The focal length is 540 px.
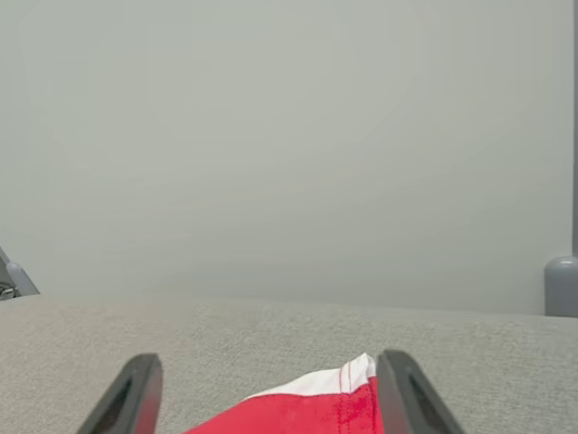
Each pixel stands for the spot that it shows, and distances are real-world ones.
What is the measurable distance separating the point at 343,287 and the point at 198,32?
1.149 feet

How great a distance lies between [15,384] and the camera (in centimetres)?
39.6

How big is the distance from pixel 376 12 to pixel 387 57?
40mm

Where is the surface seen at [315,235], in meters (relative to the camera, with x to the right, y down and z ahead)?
(0.032, 0.025, 0.690)

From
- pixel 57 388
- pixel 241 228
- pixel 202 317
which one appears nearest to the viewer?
pixel 57 388

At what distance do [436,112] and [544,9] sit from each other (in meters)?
0.12

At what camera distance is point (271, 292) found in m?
0.78

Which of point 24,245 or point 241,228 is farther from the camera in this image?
point 24,245

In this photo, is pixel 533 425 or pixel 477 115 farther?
pixel 477 115

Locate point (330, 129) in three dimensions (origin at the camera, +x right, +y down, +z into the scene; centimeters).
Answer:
(4.3, -9.1, 60.8)

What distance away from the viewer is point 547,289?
587 millimetres

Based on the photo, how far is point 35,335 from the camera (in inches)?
18.68

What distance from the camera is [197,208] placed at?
0.76 meters

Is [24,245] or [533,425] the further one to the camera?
[24,245]

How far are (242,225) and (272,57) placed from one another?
0.23 meters

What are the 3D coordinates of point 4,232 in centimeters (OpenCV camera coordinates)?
(-54.5, 2.7, 100.7)

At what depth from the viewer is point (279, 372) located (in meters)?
0.33

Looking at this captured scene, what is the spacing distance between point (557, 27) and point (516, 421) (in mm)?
356

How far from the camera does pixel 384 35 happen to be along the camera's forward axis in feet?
1.77

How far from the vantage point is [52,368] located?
40.5cm

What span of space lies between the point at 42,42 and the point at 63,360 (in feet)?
1.56

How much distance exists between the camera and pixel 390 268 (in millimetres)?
665

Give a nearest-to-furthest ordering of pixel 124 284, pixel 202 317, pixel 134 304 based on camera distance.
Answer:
pixel 202 317
pixel 134 304
pixel 124 284
